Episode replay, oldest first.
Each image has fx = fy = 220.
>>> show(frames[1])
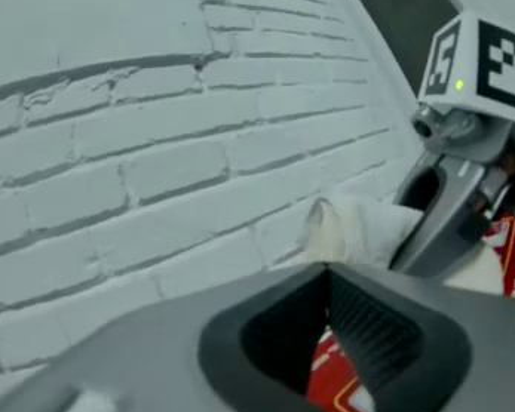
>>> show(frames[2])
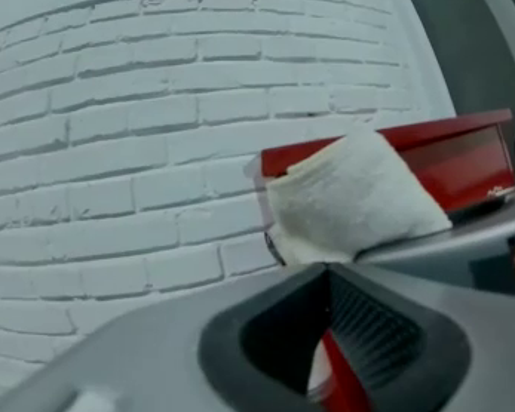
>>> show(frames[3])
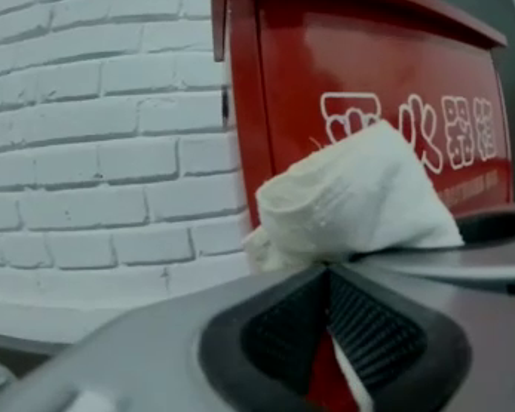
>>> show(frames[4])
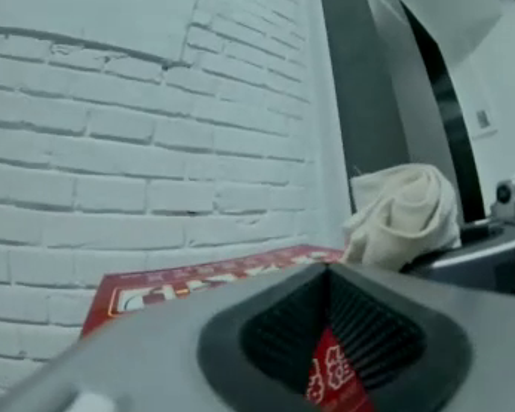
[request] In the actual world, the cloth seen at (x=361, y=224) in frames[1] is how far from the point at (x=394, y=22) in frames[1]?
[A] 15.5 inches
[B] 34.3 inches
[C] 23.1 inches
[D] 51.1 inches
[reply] C
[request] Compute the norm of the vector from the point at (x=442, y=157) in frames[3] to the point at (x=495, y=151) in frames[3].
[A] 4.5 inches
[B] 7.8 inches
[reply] A
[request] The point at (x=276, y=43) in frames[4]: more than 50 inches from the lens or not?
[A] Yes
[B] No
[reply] B
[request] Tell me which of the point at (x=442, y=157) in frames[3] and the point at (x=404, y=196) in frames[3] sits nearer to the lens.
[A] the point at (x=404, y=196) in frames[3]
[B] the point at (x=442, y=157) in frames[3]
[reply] A
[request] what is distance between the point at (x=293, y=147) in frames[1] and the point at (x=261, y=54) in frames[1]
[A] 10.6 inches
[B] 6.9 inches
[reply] B
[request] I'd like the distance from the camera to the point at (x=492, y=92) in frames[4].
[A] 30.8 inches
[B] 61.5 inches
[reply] B
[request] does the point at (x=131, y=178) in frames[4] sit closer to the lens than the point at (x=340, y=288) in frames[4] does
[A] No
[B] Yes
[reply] A
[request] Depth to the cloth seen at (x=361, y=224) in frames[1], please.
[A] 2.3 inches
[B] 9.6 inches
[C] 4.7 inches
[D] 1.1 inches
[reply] C
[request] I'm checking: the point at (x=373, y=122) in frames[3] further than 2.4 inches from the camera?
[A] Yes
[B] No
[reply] A
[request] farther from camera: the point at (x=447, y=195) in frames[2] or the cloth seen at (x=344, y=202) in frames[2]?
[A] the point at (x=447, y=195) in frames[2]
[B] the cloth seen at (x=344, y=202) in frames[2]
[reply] A
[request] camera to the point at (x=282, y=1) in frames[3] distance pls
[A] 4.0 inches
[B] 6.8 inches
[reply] A
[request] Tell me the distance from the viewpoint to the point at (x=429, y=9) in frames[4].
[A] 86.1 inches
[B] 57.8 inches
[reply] B
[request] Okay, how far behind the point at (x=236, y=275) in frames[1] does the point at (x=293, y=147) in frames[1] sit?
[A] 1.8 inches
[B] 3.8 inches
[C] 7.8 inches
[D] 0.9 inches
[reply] A
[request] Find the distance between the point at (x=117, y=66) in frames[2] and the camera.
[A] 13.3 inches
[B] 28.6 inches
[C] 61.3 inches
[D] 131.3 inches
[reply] A
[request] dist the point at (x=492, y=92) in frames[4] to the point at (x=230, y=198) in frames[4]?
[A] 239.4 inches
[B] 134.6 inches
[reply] B
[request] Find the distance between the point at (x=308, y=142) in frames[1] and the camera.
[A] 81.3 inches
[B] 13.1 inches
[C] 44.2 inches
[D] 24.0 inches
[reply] B
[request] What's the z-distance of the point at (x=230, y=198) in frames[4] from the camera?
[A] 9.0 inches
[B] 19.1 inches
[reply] B
